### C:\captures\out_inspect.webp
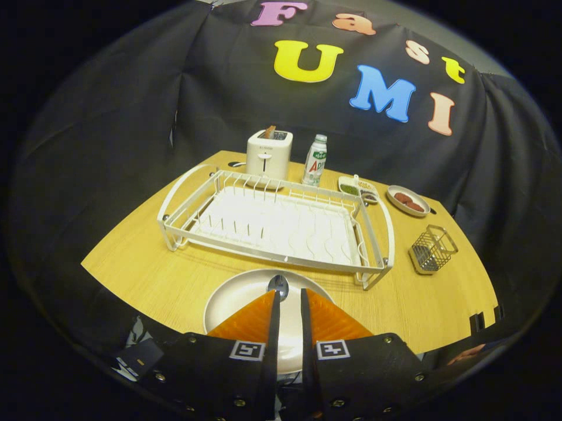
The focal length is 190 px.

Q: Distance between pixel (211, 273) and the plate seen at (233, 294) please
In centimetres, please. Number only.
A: 6.5
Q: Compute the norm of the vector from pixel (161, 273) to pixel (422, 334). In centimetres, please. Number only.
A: 47.8
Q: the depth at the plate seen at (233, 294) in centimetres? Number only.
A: 25.2
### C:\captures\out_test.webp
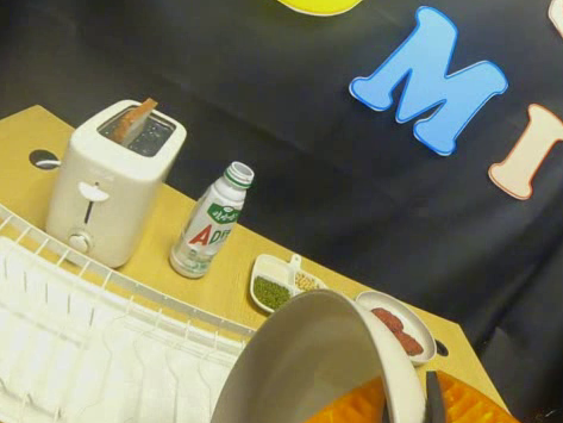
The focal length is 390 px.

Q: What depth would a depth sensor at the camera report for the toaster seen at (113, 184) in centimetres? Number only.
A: 40.1
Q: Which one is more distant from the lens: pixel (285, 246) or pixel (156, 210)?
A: pixel (285, 246)
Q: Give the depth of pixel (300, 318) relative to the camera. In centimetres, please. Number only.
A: 20.8
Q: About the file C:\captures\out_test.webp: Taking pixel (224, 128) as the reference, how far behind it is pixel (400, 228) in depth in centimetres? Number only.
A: 13.9
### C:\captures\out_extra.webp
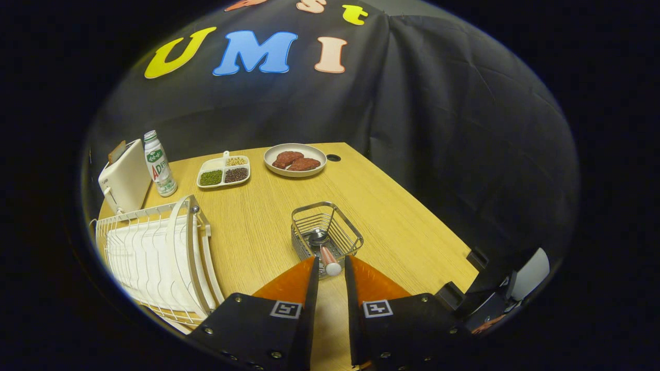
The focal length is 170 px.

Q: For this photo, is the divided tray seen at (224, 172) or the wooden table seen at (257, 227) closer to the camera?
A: wooden table
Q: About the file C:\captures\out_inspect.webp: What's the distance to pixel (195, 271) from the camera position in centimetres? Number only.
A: 29.1
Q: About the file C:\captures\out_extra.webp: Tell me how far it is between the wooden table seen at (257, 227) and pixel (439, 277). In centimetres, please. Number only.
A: 37.0
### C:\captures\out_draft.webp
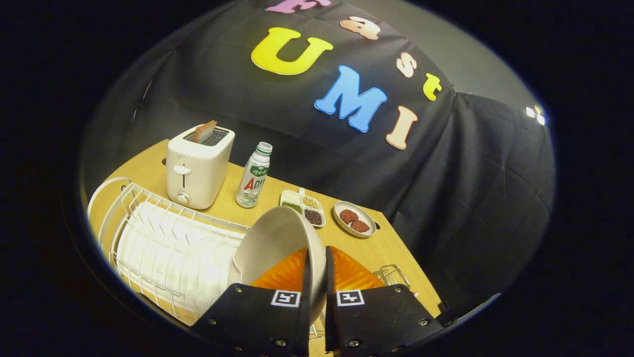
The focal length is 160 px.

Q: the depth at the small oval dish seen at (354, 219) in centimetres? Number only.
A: 57.6
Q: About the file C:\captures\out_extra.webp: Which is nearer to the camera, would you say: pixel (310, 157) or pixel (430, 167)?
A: pixel (310, 157)
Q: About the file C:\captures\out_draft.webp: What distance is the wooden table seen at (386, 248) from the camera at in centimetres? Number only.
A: 51.8
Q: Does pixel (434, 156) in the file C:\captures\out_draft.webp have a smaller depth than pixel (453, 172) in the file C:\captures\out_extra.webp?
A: no
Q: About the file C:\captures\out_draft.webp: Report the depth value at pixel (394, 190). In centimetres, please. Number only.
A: 102.0
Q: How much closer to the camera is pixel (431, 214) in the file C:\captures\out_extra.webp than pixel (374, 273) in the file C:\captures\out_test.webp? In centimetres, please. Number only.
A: 60.2
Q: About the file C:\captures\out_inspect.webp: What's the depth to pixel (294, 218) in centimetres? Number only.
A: 45.3
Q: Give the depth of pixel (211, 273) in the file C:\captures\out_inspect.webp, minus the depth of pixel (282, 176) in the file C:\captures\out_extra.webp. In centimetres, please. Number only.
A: -15.2
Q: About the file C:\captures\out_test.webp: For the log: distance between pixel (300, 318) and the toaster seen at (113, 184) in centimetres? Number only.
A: 29.3
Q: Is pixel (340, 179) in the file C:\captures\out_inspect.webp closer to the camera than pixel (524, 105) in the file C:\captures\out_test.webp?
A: yes
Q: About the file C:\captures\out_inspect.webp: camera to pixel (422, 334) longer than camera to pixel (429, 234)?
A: no
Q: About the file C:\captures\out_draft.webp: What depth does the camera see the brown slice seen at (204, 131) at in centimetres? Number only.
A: 28.1
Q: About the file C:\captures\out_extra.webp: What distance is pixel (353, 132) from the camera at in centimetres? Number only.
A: 93.7
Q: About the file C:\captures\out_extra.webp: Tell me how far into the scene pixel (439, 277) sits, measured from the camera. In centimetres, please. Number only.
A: 23.0
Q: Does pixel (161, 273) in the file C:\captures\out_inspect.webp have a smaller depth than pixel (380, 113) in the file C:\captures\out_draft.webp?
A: yes
